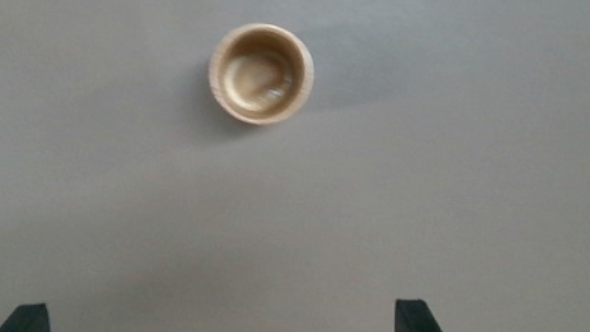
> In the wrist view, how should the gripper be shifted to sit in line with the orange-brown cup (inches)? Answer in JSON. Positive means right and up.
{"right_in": 0.5, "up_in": 1.6}
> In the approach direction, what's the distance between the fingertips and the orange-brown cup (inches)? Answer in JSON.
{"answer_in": 16.0}
